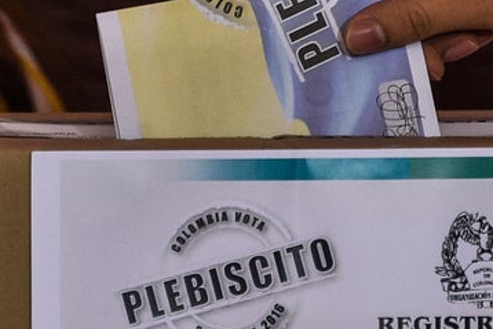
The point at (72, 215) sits 52.4 cm from the camera.
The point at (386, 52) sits 59.4 cm from the camera.
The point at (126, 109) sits 57.3 cm from the camera.
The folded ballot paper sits 58.0 cm from the camera.
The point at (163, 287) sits 52.4 cm from the camera.
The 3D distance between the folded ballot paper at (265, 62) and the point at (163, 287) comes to 9.4 cm.
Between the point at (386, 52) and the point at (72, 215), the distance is 12.8 cm.
